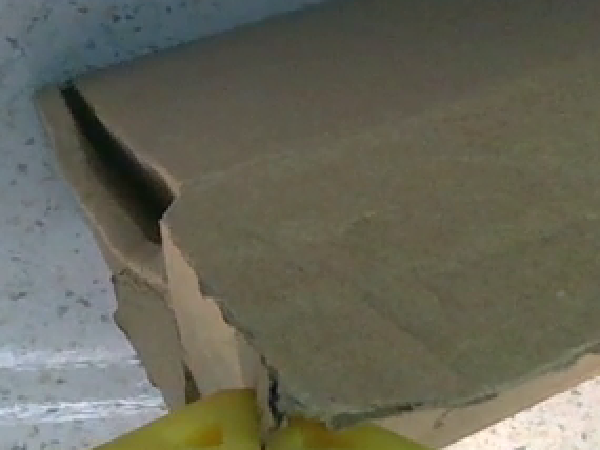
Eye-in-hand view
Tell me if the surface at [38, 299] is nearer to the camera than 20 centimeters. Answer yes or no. no
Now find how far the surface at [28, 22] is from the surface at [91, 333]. 10.9 centimeters
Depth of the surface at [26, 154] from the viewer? 26.0 centimeters
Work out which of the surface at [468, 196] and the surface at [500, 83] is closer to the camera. the surface at [468, 196]
